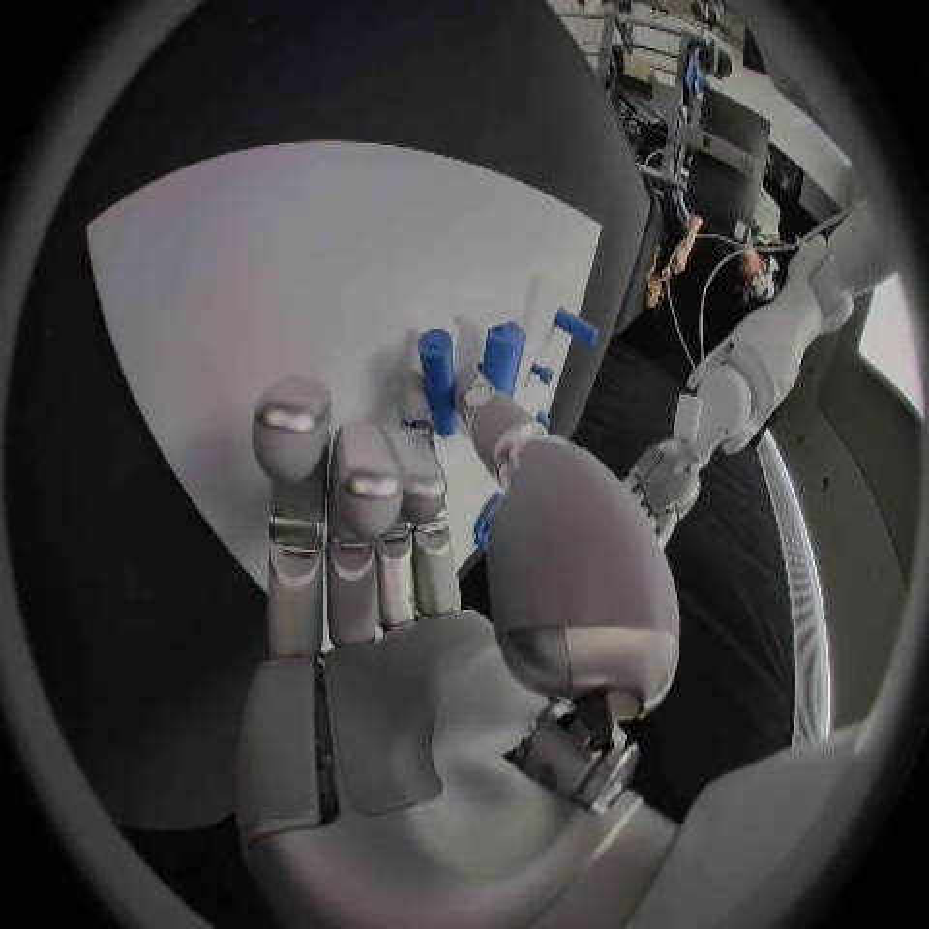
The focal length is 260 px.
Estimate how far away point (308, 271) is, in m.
0.07
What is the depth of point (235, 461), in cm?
8.0
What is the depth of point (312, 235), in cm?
6.8
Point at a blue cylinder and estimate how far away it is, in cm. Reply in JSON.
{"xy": [504, 343], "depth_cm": 13.5}
